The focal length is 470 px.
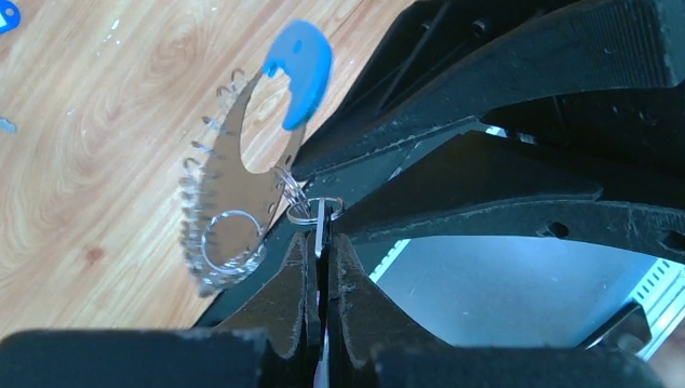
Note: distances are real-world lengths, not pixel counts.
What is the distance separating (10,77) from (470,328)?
1.746 feet

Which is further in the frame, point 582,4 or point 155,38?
point 155,38

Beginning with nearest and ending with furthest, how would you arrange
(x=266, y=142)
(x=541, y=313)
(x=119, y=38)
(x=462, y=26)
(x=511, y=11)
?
1. (x=511, y=11)
2. (x=462, y=26)
3. (x=119, y=38)
4. (x=266, y=142)
5. (x=541, y=313)

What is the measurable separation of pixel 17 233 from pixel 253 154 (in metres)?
0.21

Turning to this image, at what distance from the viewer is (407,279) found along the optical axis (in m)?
0.52

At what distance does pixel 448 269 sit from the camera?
21.08 inches

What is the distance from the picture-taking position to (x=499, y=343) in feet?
1.96

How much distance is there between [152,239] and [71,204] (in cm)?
7.3

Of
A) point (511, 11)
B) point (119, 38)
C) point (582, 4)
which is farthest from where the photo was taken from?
point (119, 38)

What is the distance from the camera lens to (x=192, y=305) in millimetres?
452

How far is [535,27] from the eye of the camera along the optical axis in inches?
4.36

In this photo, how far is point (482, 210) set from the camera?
156mm

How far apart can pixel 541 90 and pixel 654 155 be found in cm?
4.0

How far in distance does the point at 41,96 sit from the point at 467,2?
350mm

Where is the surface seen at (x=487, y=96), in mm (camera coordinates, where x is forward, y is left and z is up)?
(128, -40, 27)

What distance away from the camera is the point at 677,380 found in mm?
722

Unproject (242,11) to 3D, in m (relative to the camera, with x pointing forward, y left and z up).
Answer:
(0.388, 0.085, 0.155)

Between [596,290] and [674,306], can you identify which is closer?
[596,290]

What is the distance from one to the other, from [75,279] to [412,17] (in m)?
0.38

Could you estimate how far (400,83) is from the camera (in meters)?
0.15

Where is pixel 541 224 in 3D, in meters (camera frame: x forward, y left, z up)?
(0.152, -0.064, -0.010)

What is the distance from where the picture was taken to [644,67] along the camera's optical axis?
0.327 feet
